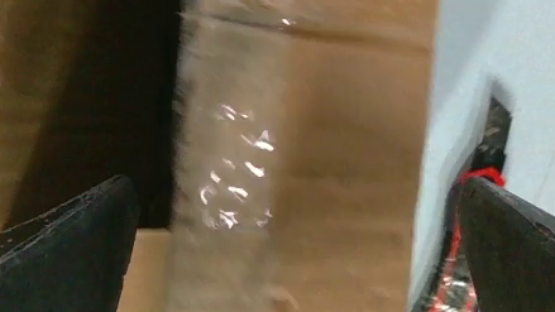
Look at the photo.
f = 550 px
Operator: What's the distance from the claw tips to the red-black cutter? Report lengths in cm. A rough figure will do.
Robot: 23
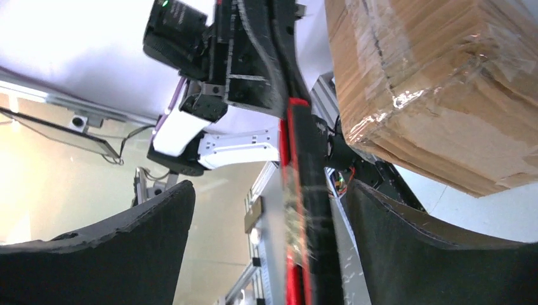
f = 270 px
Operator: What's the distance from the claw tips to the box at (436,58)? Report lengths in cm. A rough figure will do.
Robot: 14
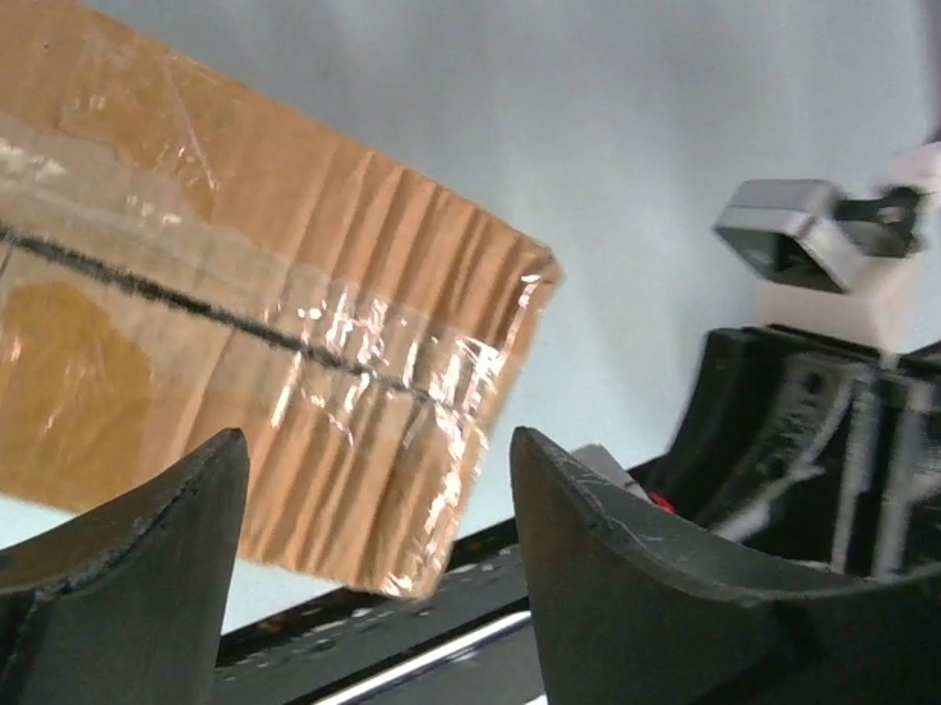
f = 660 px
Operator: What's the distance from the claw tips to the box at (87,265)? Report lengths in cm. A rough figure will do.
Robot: 10
